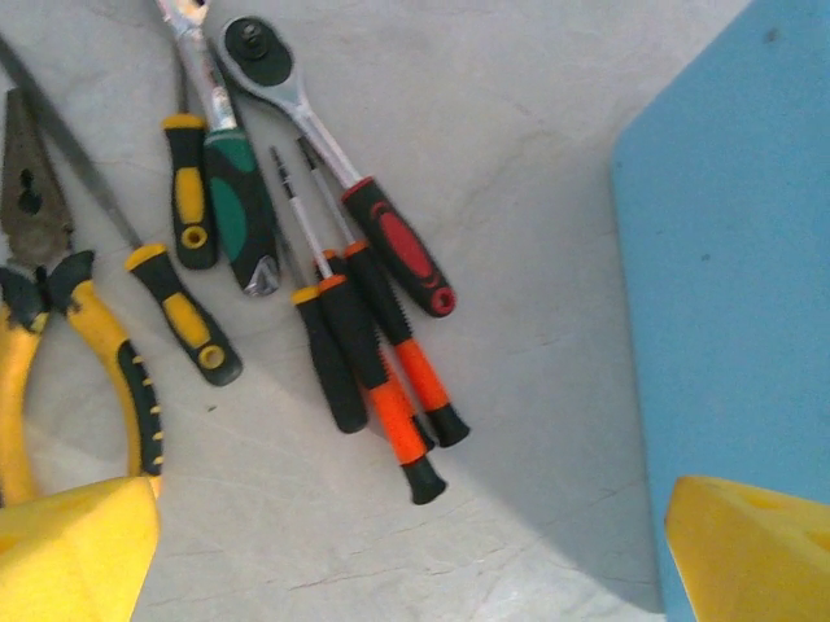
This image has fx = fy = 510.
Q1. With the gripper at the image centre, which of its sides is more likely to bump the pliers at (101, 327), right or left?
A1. left

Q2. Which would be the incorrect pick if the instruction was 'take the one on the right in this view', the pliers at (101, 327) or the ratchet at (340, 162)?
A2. the pliers

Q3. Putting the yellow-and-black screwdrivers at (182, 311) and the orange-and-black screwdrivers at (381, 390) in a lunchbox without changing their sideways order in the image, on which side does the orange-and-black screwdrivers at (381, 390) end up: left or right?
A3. right

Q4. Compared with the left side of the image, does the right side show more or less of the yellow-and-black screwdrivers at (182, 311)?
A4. less

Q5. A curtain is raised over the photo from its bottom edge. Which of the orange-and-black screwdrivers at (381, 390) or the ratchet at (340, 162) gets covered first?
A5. the orange-and-black screwdrivers

